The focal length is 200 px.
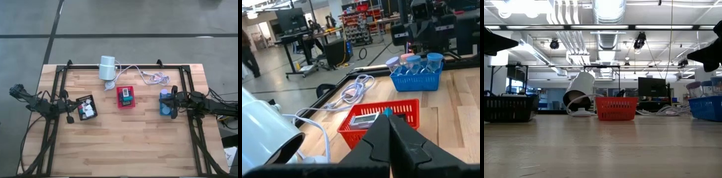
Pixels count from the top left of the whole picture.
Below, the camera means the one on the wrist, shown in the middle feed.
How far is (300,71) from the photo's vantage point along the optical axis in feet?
14.341

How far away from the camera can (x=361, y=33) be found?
510.1 cm

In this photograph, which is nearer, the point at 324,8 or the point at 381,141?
the point at 381,141

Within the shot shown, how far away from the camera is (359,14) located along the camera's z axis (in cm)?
492.9

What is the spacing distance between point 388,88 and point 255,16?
18.348ft

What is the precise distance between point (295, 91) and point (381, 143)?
145.38 inches

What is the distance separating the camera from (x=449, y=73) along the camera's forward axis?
0.673 m

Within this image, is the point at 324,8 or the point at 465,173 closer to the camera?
the point at 465,173

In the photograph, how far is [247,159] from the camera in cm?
29.3

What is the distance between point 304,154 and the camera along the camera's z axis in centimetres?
42.9

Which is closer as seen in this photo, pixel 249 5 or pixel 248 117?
pixel 248 117

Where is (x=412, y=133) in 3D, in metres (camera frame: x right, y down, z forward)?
(0.022, 0.018, 0.080)

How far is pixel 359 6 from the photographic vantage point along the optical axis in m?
4.892

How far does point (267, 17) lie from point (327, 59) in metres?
2.278

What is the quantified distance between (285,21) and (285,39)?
0.334 m

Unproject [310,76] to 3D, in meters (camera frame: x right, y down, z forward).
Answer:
(-1.090, -0.282, 4.318)

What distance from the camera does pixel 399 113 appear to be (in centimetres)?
42.9
